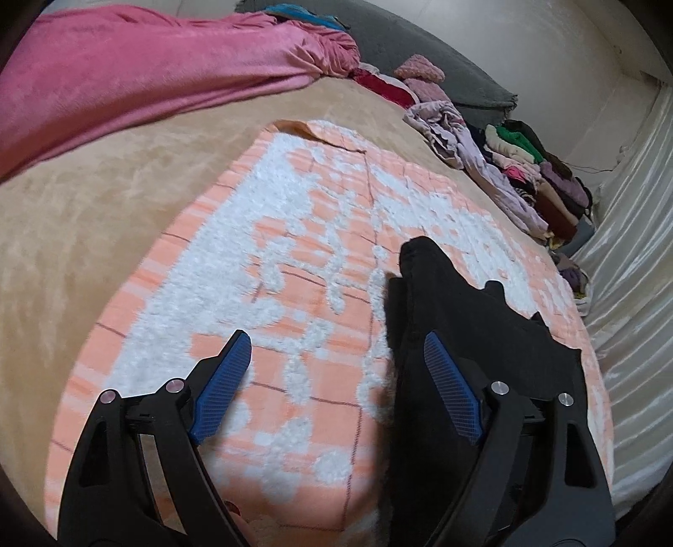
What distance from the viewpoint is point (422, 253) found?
0.611 feet

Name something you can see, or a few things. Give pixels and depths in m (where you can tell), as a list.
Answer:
- grey cloth (442, 55)
- pink blanket (147, 72)
- beige bed cover (84, 219)
- black garment (463, 320): 0.180 m

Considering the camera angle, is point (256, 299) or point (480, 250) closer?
point (256, 299)

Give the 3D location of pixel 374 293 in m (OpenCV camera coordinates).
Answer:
(0.030, 0.020, 0.199)

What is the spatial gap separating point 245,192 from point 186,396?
0.183 metres

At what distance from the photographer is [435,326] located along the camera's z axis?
155mm

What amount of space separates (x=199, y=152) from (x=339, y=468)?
300 mm

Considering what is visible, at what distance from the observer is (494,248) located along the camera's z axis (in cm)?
40.1

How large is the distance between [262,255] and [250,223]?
0.033 m

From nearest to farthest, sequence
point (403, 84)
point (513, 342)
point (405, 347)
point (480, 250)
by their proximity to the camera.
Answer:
point (405, 347) < point (513, 342) < point (480, 250) < point (403, 84)

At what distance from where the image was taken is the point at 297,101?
0.493m

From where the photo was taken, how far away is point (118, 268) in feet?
0.392

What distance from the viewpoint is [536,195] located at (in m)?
1.324

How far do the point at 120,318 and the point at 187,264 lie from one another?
5.6cm

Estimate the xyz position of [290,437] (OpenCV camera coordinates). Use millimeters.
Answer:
(-23, 87, 110)

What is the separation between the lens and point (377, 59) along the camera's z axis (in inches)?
51.04

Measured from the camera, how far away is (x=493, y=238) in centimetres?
42.8

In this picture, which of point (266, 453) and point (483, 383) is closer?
point (483, 383)
